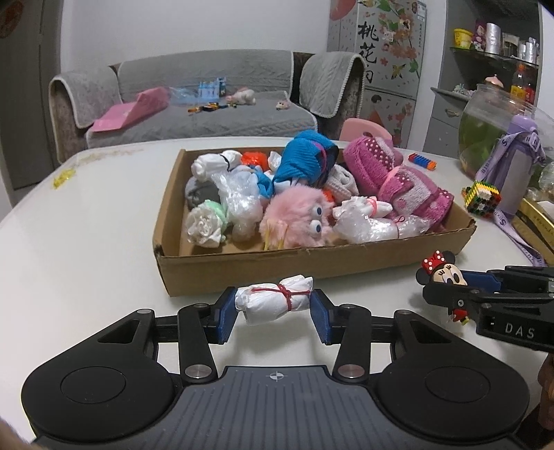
Operator: how far is the cardboard box seen at x=312, y=268 from the point at x=80, y=120 in real life
A rough figure will do.
Robot: about 134 centimeters
Operator: If you stretched a string from the point at x=232, y=303 straight to the point at x=260, y=316, how long would it be? A rough figure will do.
Robot: about 2 centimeters
Operator: Along the viewing direction, how far away is the glossy white table seen at x=87, y=225? A rough figure will do.
Robot: about 26 centimeters
Operator: Say the depth of the cardboard box seen at x=312, y=268. A rough figure will do.
Robot: about 19 centimeters
Operator: If I'm looking through this camera, how far away is the point at x=232, y=303? A rough figure will do.
Robot: about 13 centimeters
Operator: The point at x=247, y=106 — depth? A rough figure will do.
Robot: about 121 centimeters
Operator: What distance is the point at x=223, y=418 from the camera at? A rough figure will do.
Robot: about 4 centimeters
Operator: how far away is the point at x=260, y=316 from the camera in this shot
A rough figure will do.
Robot: about 14 centimeters
